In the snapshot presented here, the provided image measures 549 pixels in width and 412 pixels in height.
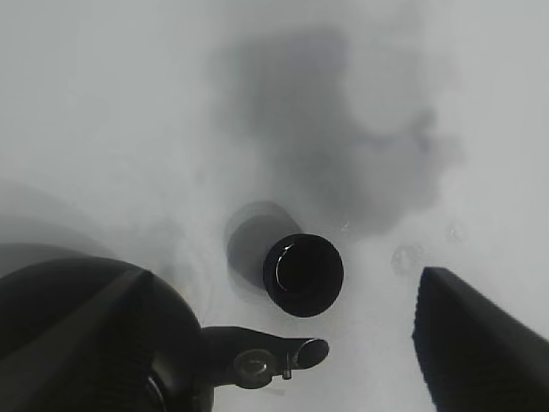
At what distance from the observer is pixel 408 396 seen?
1.286ft

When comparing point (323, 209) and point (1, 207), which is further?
point (323, 209)

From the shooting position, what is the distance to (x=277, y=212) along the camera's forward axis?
34.7 centimetres

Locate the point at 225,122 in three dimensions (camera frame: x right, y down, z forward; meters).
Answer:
(-0.033, -0.056, 0.330)

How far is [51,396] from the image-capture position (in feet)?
0.24

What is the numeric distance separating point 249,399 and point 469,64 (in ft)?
1.01

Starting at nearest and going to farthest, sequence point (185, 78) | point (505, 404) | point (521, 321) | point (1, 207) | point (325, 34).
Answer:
1. point (505, 404)
2. point (1, 207)
3. point (185, 78)
4. point (325, 34)
5. point (521, 321)

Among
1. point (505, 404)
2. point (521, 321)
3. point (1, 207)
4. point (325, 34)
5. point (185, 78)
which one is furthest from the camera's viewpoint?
point (521, 321)

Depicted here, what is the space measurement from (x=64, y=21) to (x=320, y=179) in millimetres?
193

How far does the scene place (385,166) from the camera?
1.239 feet

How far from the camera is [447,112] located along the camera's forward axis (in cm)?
39.7

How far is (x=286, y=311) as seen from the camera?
1.093 ft

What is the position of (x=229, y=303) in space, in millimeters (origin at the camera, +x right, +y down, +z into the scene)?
(-30, 65, 337)

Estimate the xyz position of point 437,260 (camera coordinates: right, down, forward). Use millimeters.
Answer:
(129, 43, 397)

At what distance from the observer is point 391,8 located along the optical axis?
0.38 m

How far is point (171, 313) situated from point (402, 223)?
8.04 inches

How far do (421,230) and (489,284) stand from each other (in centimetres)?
8.2

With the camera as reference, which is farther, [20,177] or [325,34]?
[325,34]

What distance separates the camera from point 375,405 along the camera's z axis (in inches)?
15.01

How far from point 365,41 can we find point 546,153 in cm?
20.0

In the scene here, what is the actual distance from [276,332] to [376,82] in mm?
198

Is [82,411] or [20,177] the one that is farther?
[20,177]

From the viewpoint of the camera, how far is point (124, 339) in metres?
0.10
